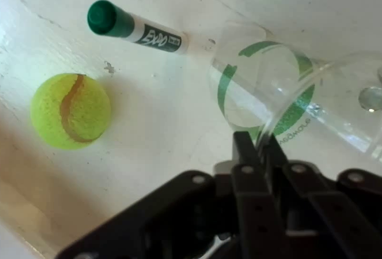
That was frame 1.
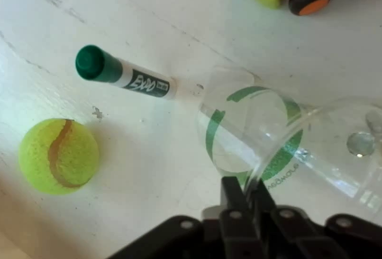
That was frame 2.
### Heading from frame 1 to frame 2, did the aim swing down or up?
Up

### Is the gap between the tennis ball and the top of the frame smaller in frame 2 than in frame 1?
No

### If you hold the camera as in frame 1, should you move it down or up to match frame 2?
Up

